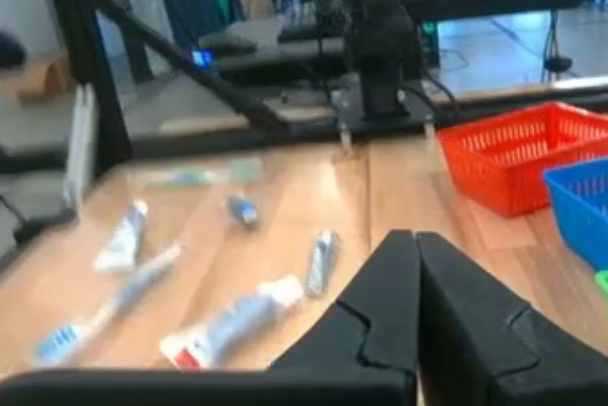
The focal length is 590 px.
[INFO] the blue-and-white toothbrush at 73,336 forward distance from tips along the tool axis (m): 0.23
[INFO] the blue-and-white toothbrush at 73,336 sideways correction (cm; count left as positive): 21
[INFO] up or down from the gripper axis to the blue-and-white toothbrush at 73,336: down
